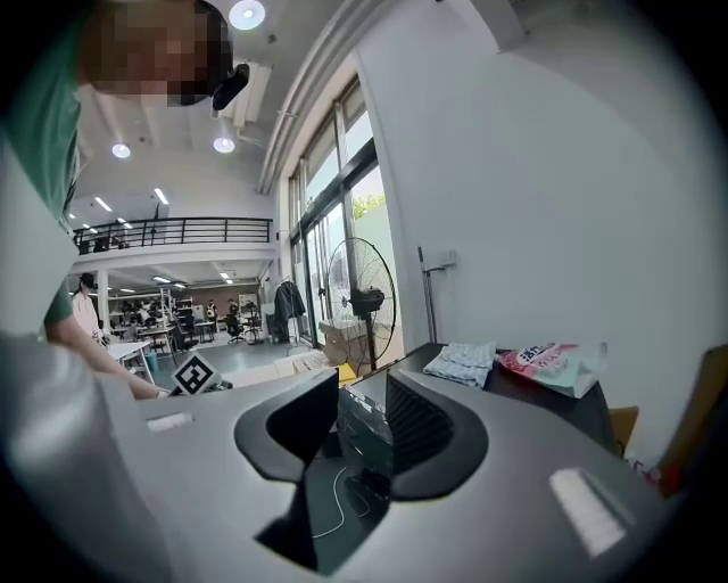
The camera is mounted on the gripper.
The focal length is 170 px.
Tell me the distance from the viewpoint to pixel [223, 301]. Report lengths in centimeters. I'd estimate 526.6 cm.
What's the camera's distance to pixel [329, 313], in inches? I'd estimate 103.9 in.
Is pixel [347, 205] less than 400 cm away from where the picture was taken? Yes.
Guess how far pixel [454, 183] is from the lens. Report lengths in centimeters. Roughly 77.9 cm from the viewpoint.
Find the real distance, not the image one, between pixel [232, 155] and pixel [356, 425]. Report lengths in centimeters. Looks like 619.0 cm.
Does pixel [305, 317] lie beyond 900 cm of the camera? No.
